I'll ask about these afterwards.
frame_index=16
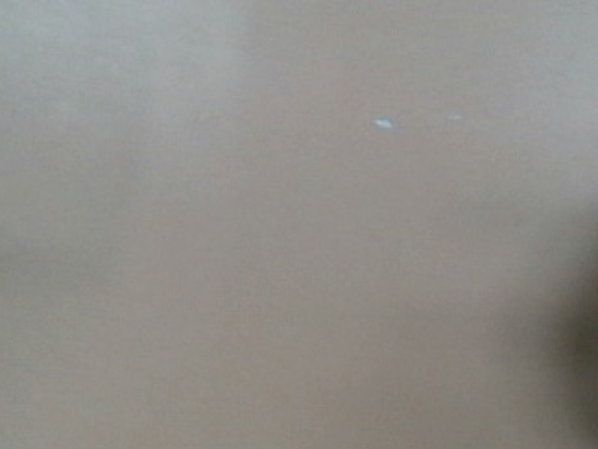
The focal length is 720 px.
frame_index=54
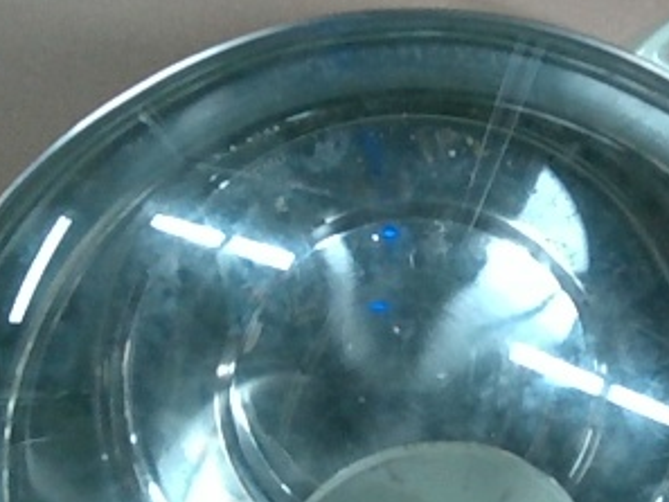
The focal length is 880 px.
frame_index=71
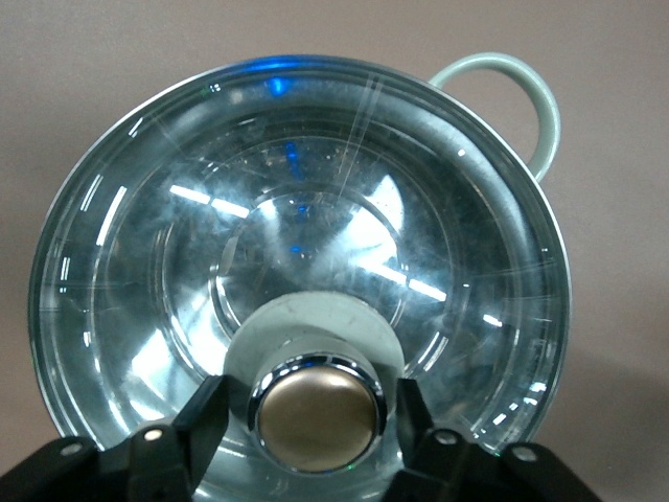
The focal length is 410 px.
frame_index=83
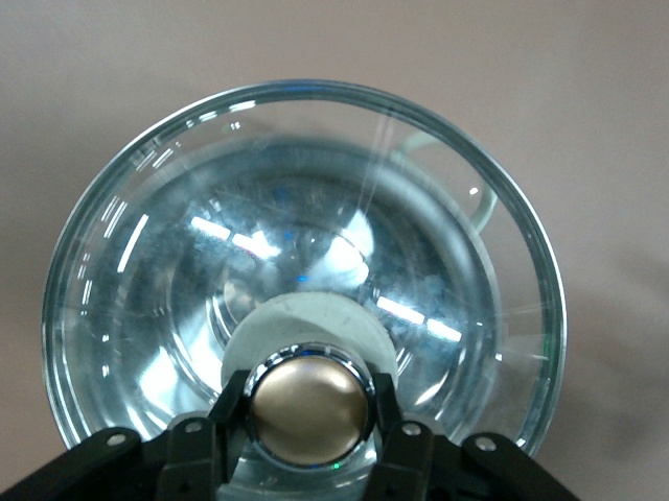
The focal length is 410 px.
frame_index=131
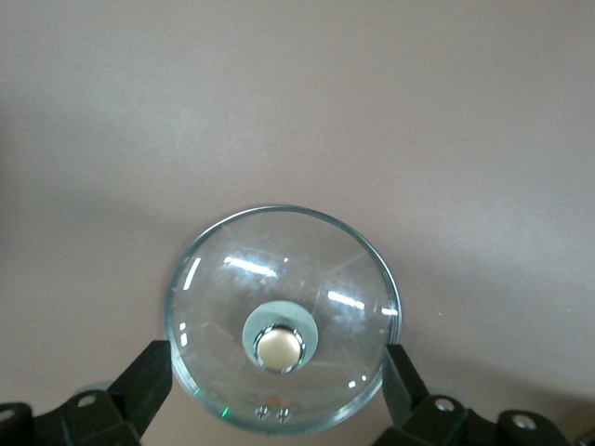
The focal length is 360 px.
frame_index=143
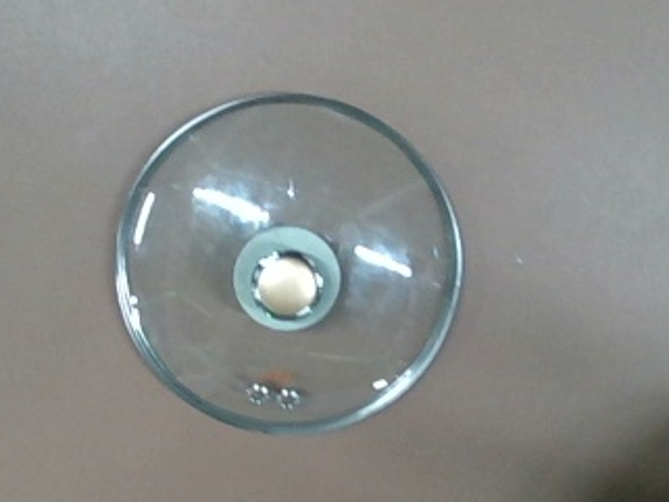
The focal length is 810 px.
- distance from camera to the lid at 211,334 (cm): 57.2
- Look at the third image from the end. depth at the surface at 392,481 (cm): 8.7
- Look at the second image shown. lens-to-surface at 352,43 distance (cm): 18.8
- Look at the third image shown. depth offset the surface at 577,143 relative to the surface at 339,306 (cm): 16.0
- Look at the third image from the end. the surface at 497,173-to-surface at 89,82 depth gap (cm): 10.7
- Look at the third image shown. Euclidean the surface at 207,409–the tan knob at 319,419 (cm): 3.7
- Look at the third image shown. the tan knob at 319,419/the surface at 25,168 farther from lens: surface at 25,168
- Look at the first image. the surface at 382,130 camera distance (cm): 57.0
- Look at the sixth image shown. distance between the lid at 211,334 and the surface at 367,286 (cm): 11.6
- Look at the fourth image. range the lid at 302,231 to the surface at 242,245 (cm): 3.4
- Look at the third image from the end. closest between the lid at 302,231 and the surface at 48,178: lid at 302,231
